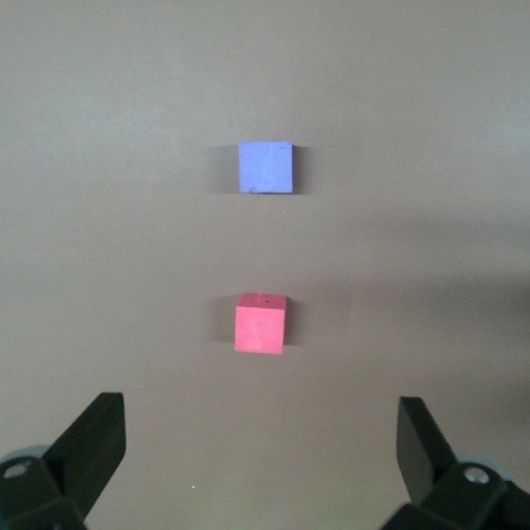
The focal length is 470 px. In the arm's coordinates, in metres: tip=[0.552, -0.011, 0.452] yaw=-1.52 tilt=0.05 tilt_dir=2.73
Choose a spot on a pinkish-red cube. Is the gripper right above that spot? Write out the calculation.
Pinkish-red cube: at (262, 324)
Spot straight below the gripper: (291, 249)
Error right in the image ≈ -0.036 m
Error up in the image ≈ -0.087 m
Image right, in the arm's axes = (cos(yaw), sin(yaw)) = (cos(-1.52), sin(-1.52)) = (0.051, -0.999)
Image up, in the arm's axes = (-sin(yaw), cos(yaw)) = (0.999, 0.051)
Move = error right × image right + error up × image up = -0.036 × (0.051, -0.999) + (-0.087) × (0.999, 0.051) = (-0.089, 0.032) m
New position = tip + move = (0.552, -0.011) + (-0.089, 0.032) = (0.463, 0.021) m
Length of the move = √((-0.089)² + 0.032²) = 0.095 m
Lined up (within 0.02 m)? 0.095 ≥ 0.02, so no
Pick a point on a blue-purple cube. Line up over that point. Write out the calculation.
Blue-purple cube: at (266, 170)
Spot straight below the gripper: (291, 249)
Error right in the image ≈ -0.026 m
Error up in the image ≈ 0.101 m
Image right, in the arm's axes = (cos(yaw), sin(yaw)) = (cos(-1.52), sin(-1.52)) = (0.051, -0.999)
Image up, in the arm's axes = (-sin(yaw), cos(yaw)) = (0.999, 0.051)
Move = error right × image right + error up × image up = -0.026 × (0.051, -0.999) + 0.101 × (0.999, 0.051) = (0.100, 0.031) m
New position = tip + move = (0.552, -0.011) + (0.100, 0.031) = (0.652, 0.020) m
Length of the move = √(0.100² + 0.031²) = 0.105 m
Lined up before the move (within 0.02 m)? 0.105 ≥ 0.02, so no
